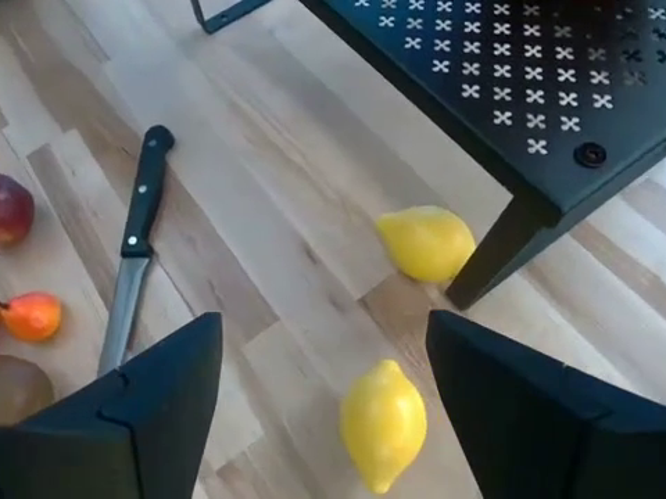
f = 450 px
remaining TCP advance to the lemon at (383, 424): 8.0 cm
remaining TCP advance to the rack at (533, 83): 8.1 cm
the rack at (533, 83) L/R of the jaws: right
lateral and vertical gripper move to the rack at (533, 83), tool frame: right by 7.9 cm; up by 5.6 cm
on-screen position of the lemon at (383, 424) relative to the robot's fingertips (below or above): below
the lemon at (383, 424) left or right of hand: right
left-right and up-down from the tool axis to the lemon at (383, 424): right by 3.4 cm; down by 10.1 cm
